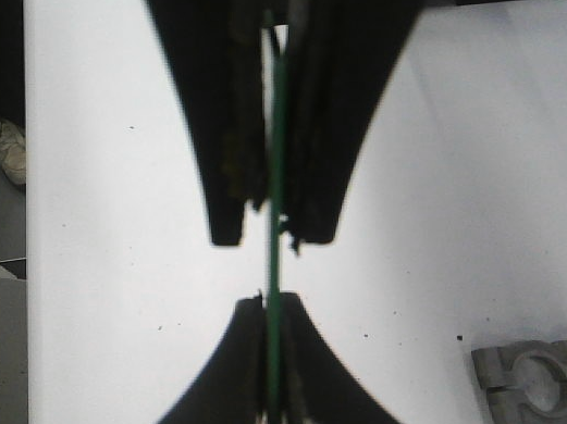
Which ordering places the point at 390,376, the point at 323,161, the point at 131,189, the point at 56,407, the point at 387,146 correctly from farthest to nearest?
the point at 387,146 → the point at 131,189 → the point at 390,376 → the point at 56,407 → the point at 323,161

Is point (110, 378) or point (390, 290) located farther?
point (390, 290)

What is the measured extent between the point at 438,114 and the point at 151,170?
17.7 cm

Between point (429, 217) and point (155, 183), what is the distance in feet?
0.510

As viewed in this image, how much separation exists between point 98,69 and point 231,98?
0.286m

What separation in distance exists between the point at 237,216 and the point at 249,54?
27 mm

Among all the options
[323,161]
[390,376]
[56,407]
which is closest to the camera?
[323,161]

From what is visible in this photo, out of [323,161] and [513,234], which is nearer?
[323,161]

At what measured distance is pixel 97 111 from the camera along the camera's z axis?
30.9 centimetres

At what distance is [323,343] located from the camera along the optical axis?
3.64 inches

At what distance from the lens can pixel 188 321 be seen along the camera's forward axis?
27.1 cm

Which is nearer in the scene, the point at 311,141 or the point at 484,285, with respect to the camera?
the point at 311,141

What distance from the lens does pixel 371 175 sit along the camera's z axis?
314 millimetres

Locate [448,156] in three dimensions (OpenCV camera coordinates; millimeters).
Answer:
(98, -34, 324)

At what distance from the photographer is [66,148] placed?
29.8 cm

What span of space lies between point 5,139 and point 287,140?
4.029 ft

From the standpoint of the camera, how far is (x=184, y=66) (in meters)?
0.063

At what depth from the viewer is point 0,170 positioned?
1.202 meters

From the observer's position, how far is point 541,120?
0.340m

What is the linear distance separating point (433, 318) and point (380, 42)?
0.246 metres

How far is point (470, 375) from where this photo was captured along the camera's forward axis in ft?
0.910

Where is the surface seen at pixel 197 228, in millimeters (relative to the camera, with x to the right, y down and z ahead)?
(-47, 9, 290)

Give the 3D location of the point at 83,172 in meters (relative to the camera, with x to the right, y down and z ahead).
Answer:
(-0.111, -0.022, 0.294)
